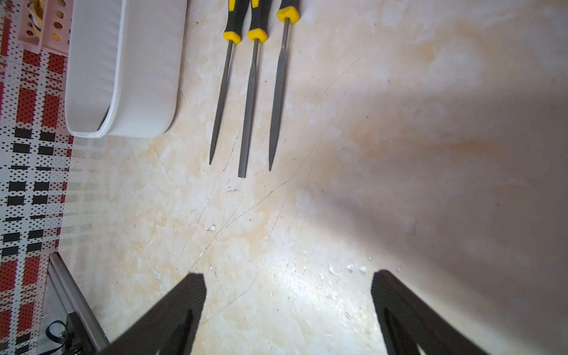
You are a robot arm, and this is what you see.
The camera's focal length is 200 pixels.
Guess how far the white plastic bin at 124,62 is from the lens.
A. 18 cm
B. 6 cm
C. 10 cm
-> A. 18 cm
